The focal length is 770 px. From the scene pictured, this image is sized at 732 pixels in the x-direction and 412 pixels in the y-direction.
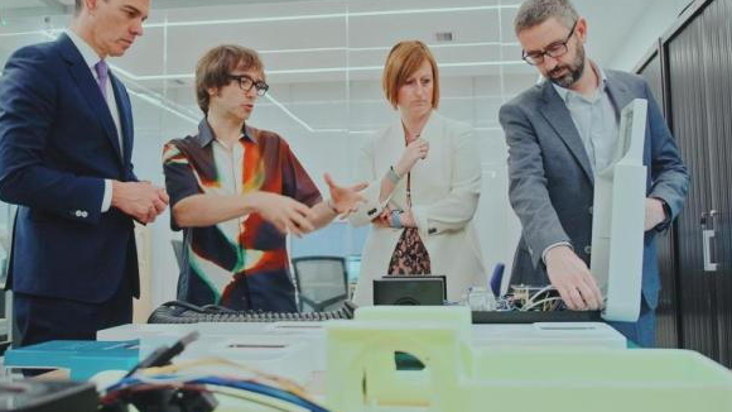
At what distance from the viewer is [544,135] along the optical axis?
2.21 m

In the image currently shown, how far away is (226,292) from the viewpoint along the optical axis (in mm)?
2255

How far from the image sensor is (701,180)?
3907mm

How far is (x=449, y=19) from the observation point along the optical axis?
19.8 ft

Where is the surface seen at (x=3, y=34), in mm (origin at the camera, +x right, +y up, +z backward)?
(-2588, 1217, -5254)

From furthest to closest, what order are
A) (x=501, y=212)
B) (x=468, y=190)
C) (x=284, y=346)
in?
(x=501, y=212)
(x=468, y=190)
(x=284, y=346)

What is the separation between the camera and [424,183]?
2.88 metres

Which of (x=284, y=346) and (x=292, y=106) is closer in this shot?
(x=284, y=346)

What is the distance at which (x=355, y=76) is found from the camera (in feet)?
21.2

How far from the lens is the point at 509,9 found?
5770 mm

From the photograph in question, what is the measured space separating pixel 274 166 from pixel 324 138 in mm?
3986

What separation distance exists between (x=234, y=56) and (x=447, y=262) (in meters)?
1.04

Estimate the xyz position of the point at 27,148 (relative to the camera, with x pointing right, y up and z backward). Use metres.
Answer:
(-0.82, 0.14, -1.80)

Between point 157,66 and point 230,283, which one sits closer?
point 230,283

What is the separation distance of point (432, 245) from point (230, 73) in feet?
3.10

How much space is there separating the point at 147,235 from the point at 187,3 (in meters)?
2.01

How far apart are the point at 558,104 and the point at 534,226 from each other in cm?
42

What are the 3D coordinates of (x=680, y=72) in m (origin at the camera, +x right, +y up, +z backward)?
(1.71, 0.73, -4.27)

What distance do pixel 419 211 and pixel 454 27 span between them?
3.77 metres

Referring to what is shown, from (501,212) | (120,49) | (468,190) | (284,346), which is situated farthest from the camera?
(501,212)

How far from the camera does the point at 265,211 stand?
207 cm

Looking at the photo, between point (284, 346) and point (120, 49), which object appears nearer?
point (284, 346)

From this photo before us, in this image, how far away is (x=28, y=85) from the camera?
72.3 inches
